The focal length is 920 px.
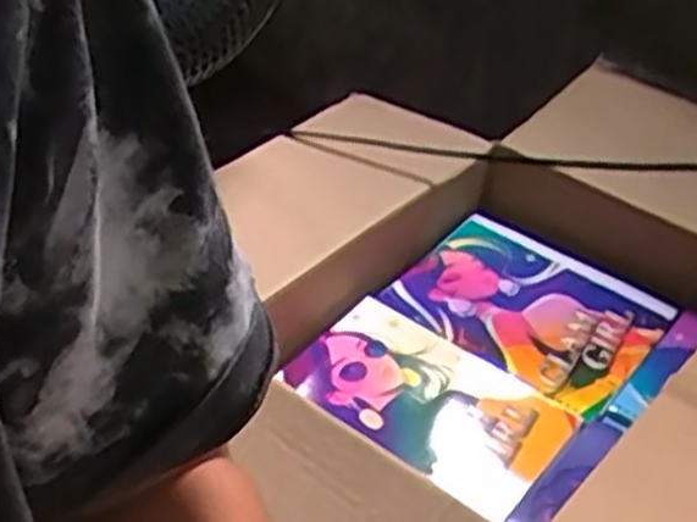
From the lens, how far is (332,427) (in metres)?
0.575

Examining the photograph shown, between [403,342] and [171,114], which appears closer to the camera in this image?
[171,114]

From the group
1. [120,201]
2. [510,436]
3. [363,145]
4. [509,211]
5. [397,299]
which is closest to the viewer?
[120,201]

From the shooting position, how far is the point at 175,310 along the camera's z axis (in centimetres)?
26.1

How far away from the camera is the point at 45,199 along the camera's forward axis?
20.8cm

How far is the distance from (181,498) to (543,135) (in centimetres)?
83.5

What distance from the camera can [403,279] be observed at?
76.7 cm

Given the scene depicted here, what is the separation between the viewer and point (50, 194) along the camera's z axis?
0.686 ft

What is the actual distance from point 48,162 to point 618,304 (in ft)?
2.096

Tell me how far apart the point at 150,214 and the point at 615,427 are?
19.32 inches

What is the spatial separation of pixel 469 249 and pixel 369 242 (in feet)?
0.290

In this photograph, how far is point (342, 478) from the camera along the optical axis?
55.8 cm

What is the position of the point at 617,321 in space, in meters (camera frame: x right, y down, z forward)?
(0.216, 0.049, 0.737)

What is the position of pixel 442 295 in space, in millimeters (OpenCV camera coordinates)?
(77, 28, 752)

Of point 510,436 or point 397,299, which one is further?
point 397,299

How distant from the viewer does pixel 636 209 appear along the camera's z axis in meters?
0.782

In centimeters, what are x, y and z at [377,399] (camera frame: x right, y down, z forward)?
(2.1, 10.1, 66.9)

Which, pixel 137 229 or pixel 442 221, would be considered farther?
pixel 442 221

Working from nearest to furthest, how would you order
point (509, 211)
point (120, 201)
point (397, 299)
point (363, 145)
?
point (120, 201)
point (397, 299)
point (363, 145)
point (509, 211)

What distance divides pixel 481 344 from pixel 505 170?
0.700 ft

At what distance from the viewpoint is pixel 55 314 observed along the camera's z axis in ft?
0.733

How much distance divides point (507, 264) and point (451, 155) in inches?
4.24

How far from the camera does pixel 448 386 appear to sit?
0.681 meters
